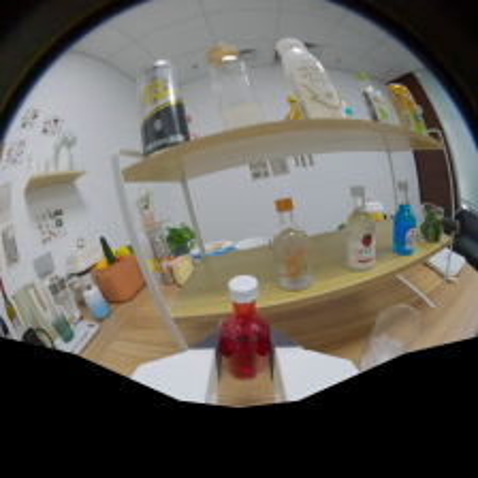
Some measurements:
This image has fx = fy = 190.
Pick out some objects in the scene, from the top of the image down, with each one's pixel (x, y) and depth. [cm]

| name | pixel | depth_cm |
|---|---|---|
| black yellow can | [161, 105] | 14.0 |
| clear bottle grey cap | [357, 190] | 17.0 |
| clear bottle orange cap | [280, 205] | 17.8 |
| white bottle | [361, 227] | 17.0 |
| green potted plant | [180, 240] | 134.2 |
| orange basket | [122, 280] | 56.1 |
| blue white bottle | [92, 295] | 44.8 |

